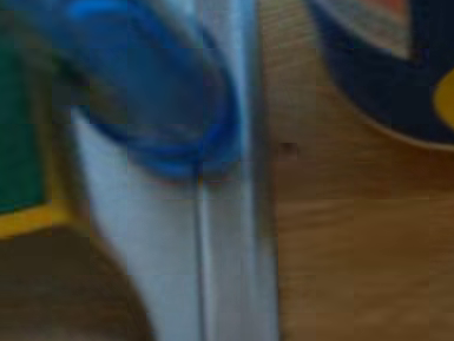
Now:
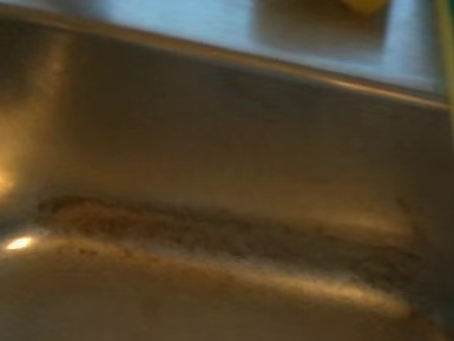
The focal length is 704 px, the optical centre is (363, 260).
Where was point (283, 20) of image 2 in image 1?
out of view
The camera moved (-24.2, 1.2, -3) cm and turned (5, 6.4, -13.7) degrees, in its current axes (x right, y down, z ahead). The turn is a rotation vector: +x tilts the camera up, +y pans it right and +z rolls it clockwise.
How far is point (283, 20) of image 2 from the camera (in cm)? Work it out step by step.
Same point in image 1: out of view, so can't triangulate
Depth ≈ 28.7 cm
